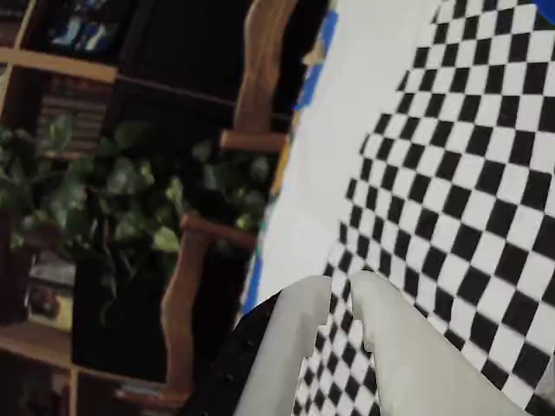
Who's farther from the camera here, the spot at 414,230 or the spot at 153,74? Return JSON.

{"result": "spot at 153,74"}

Looking at this photo, is the spot at 63,359 or the spot at 360,331 farther from where the picture was taken? Return JSON.

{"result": "spot at 63,359"}

Based on this photo, what's the distance between the spot at 497,345 and the spot at 414,230 (inches)? Return JSON.

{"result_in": 4.3}

Find the distance between the spot at 31,372 and the camera. Report lengths in inches. Return JSON.

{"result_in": 48.1}

What's the camera depth reading for the spot at 497,345 (inches)? Return JSON.

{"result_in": 8.4}

How far back from the lens is the spot at 37,111 (inches)? Return JSON.

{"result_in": 46.3}

So how far is the spot at 153,74 from the spot at 63,359 (inches)? Return JSON.

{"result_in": 36.2}

Length of the straight line joining the spot at 360,331 and the spot at 31,372 (inches)? Return JSON.

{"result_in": 54.8}

